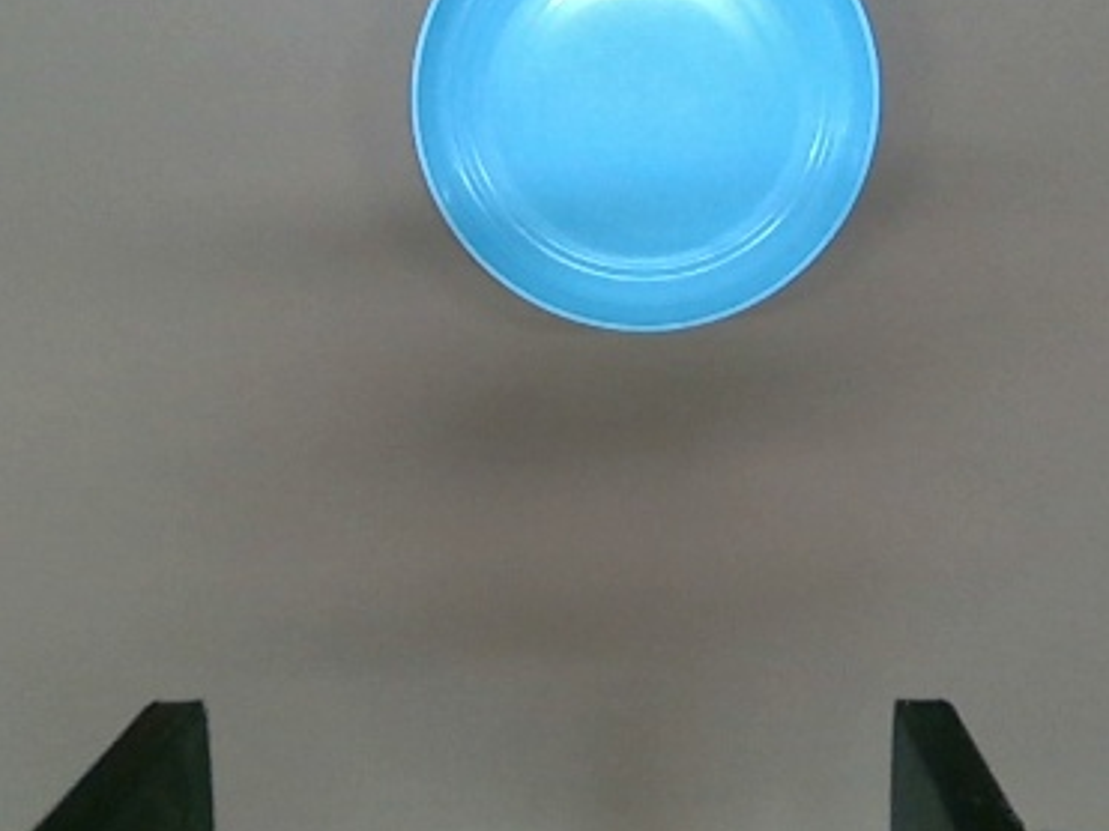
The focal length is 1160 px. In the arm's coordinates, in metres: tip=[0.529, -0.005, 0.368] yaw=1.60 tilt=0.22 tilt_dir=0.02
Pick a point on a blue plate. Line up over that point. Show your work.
Blue plate: at (650, 64)
Spot straight below the gripper: (604, 177)
Error right in the picture ≈ 0.020 m
Error up in the picture ≈ 0.048 m
Picture right, in the arm's axes = (cos(yaw), sin(yaw)) = (cos(1.60), sin(1.60)) = (-0.029, 1.000)
Picture up, in the arm's axes = (-sin(yaw), cos(yaw)) = (-1.000, -0.029)
Move = error right × picture right + error up × picture up = 0.020 × (-0.029, 1.000) + 0.048 × (-1.000, -0.029) = (-0.049, 0.019) m
New position = tip + move = (0.529, -0.005) + (-0.049, 0.019) = (0.480, 0.014) m
Length of the move = √((-0.049)² + 0.019²) = 0.053 m
Already lined up (within 0.02 m)? 0.053 ≥ 0.02, so no
